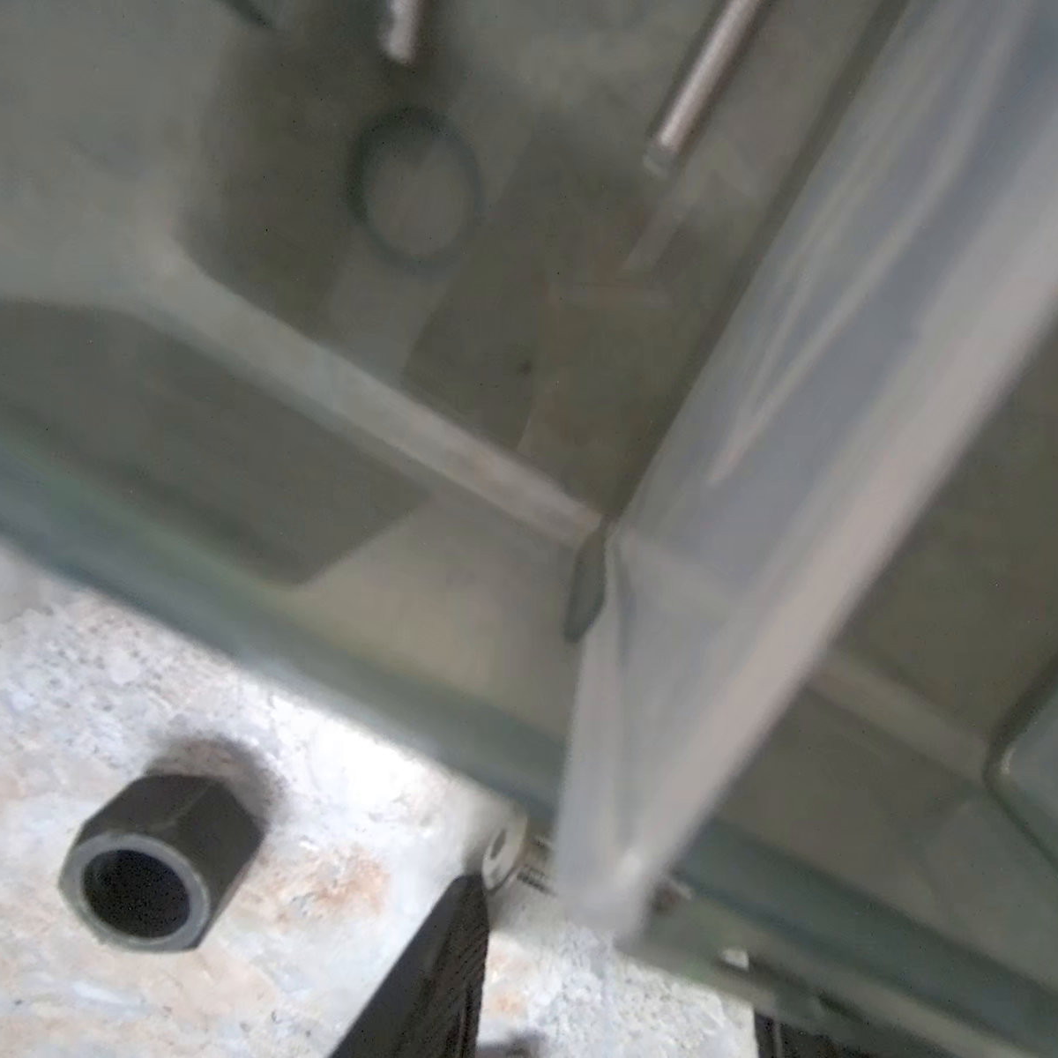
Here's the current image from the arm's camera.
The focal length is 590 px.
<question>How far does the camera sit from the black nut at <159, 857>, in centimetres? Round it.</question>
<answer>Somewhere near 8 cm.</answer>
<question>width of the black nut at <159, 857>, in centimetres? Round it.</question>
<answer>Around 2 cm across.</answer>
